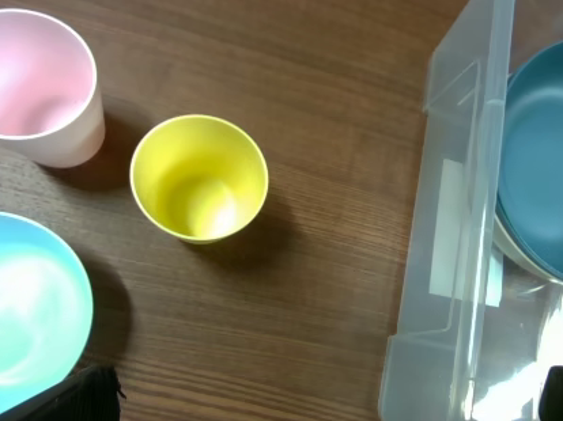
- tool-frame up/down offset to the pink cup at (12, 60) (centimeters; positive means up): 4.9
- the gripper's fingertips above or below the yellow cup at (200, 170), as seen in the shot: below
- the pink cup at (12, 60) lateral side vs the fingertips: left
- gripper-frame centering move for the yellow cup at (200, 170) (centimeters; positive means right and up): (-9.7, -2.9)
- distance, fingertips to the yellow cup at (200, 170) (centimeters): 25.8
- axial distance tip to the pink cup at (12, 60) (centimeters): 21.5
